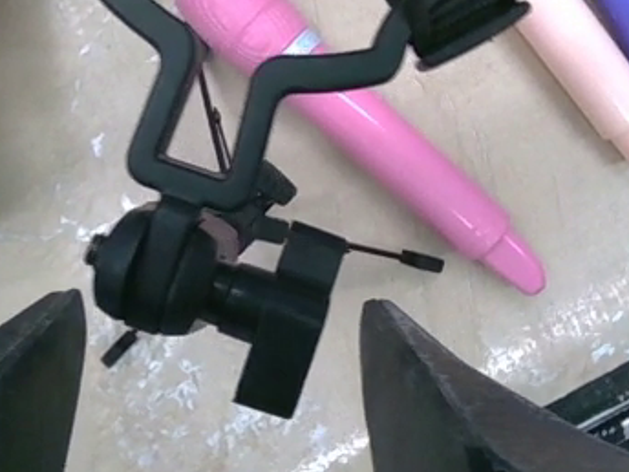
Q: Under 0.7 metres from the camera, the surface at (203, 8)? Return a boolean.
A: True
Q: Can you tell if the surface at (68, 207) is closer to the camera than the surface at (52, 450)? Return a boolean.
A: False
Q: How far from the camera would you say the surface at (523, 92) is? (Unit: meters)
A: Estimated at 0.423 metres.
